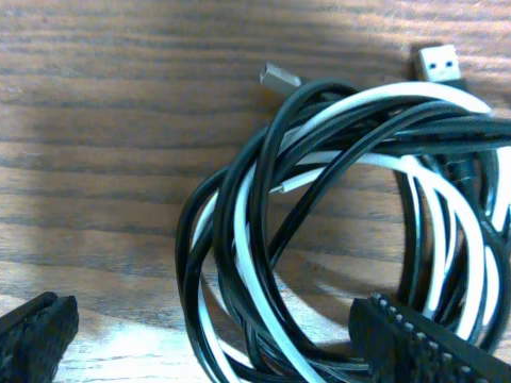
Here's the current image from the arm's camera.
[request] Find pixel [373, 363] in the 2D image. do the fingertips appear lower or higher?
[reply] higher
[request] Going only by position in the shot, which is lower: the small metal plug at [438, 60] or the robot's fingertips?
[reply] the robot's fingertips
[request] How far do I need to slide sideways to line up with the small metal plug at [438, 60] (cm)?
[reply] right 7.8
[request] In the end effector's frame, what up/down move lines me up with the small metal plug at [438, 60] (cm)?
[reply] up 6.1
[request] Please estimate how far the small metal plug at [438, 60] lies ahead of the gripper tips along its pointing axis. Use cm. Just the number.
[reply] 5.7
